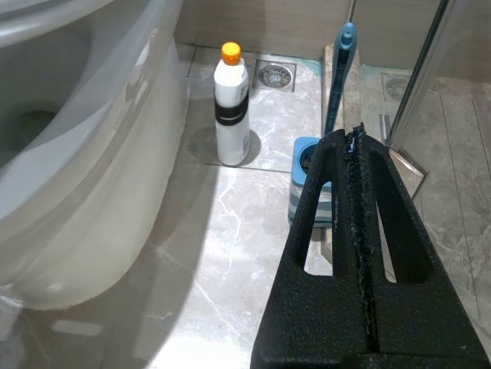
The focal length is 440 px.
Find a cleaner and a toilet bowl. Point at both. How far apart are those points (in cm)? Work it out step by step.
Cleaner: pixel (230, 105), depth ≈ 77.6 cm
Toilet bowl: pixel (3, 193), depth ≈ 39.0 cm
Gap across the image ≈ 19.0 cm
Depth gap = 77.6 − 39.0 = 38.6 cm
Distance = √(gap across the image² + depth gap²) = √(19.0² + 38.6²) = 43.0 cm
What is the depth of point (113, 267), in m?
0.707
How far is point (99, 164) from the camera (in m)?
0.491
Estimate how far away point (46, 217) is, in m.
0.441
